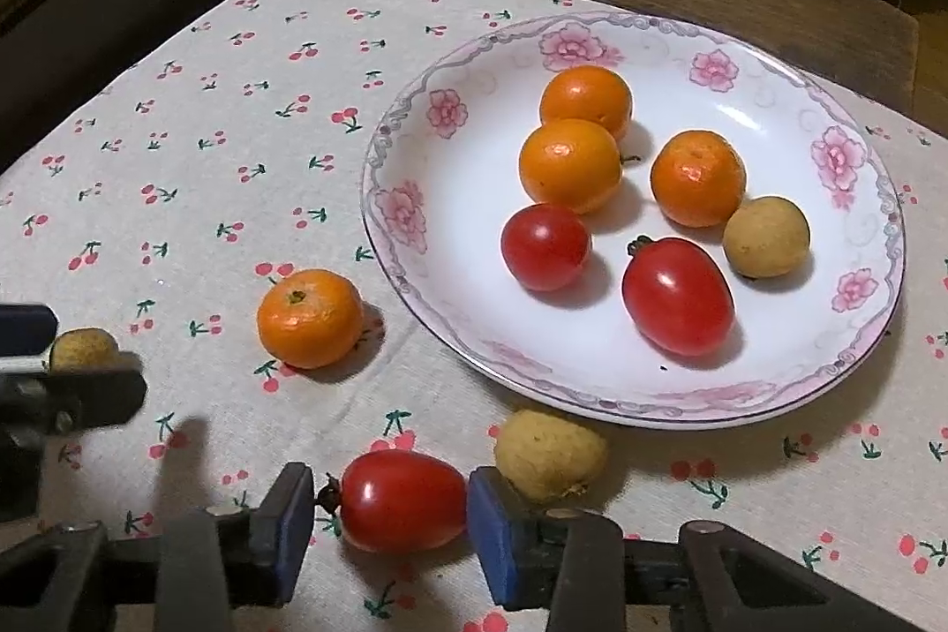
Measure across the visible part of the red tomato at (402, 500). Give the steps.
Real size ≈ 2.6 cm
Endpoints: (400, 556), (404, 447)
Apparent size = √((404 − 400)² + (556 − 447)²) = 109 px
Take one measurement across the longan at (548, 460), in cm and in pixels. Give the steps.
Real size ≈ 2.9 cm
Endpoints: (495, 439), (596, 479)
Apparent size = √((596 − 495)² + (479 − 439)²) = 109 px
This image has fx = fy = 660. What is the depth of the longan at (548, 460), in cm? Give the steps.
Distance from the camera = focal length × real size / apparent size = 660 × 2.9 / 109 = 17.6 cm
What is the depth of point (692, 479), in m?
0.173
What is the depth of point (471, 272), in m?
0.215
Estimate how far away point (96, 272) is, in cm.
25.8
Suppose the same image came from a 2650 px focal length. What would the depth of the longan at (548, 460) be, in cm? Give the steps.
Distance from the camera = focal length × real size / apparent size = 2650 × 2.9 / 109 = 70.5 cm
